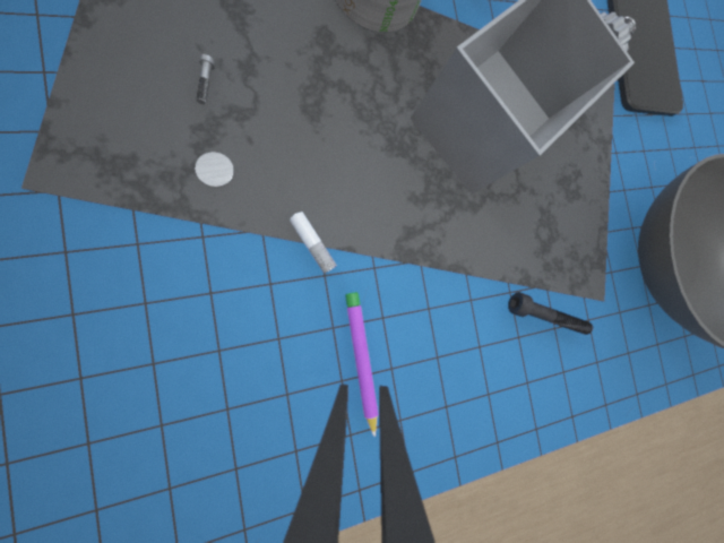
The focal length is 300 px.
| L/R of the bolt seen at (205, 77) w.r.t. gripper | Left |
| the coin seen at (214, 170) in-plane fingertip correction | Left: 0.10 metres, up: 0.07 metres |
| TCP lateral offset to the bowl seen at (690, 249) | Right: 0.32 metres |
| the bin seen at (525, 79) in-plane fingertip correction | Right: 0.14 metres, up: 0.13 metres |
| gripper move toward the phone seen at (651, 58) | Right: 0.29 metres, up: 0.15 metres, forward: 0.29 metres |
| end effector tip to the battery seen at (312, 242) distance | 0.11 metres |
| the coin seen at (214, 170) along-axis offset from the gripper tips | 0.12 metres |
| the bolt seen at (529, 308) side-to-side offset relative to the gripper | Right: 0.13 metres |
